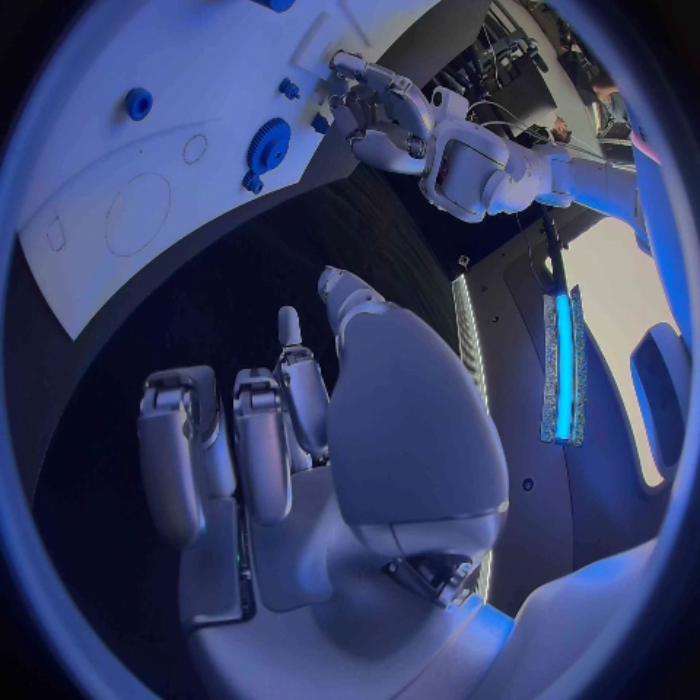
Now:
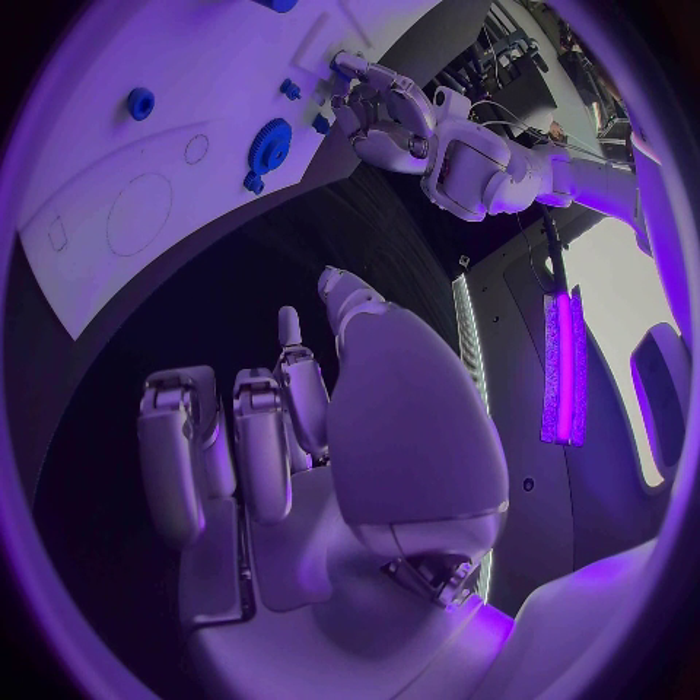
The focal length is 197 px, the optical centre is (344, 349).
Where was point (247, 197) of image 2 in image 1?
[246, 197]
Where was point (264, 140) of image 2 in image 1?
[263, 140]
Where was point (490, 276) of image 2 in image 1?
[490, 276]
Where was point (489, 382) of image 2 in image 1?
[489, 384]
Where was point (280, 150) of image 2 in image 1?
[279, 150]
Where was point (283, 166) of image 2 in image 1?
[282, 166]
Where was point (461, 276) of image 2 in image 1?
[461, 276]
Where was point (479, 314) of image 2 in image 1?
[478, 315]
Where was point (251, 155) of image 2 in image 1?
[250, 155]
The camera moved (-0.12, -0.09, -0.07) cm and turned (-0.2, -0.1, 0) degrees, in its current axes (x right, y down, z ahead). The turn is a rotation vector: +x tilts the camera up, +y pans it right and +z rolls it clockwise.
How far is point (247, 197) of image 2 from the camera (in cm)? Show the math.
Same point in image 1: (246, 197)
Lens distortion: too large to triangulate
Depth ≈ 23.6 cm
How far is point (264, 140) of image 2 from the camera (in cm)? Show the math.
Same point in image 1: (263, 140)
Lens distortion: too large to triangulate
Depth ≈ 15.9 cm
